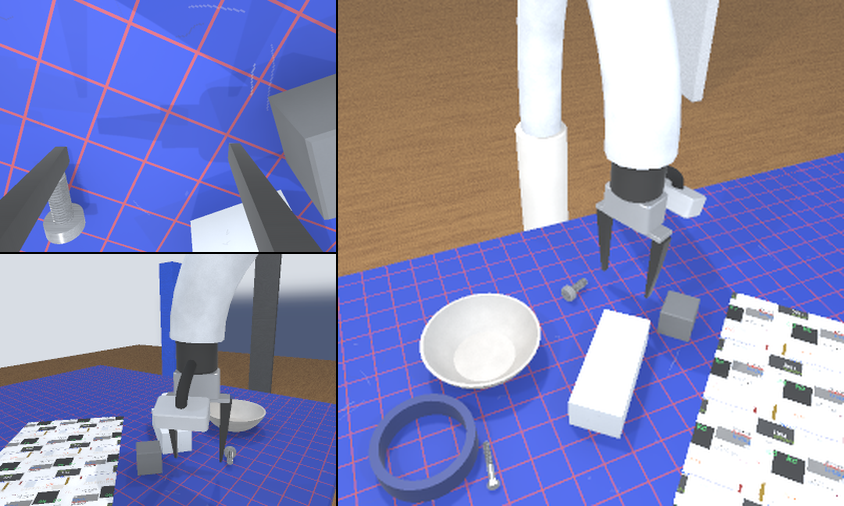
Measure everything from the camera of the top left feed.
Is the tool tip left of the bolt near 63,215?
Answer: No
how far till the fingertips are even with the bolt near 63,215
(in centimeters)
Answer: Roughly 1.0 centimeters
